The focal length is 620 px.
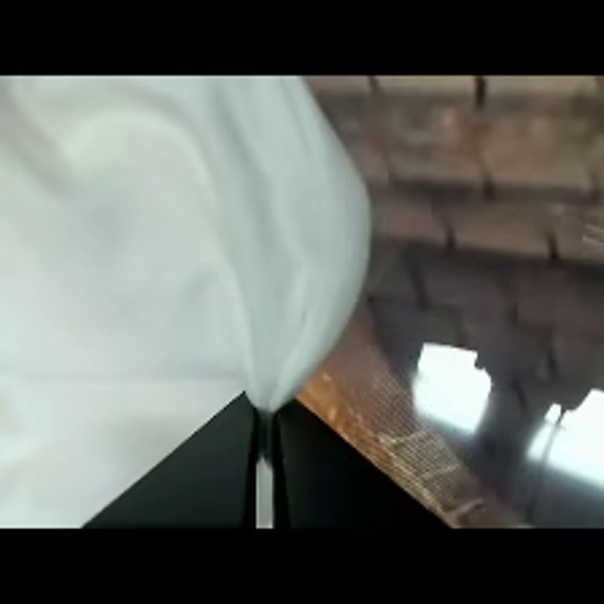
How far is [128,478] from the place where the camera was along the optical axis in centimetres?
20.0
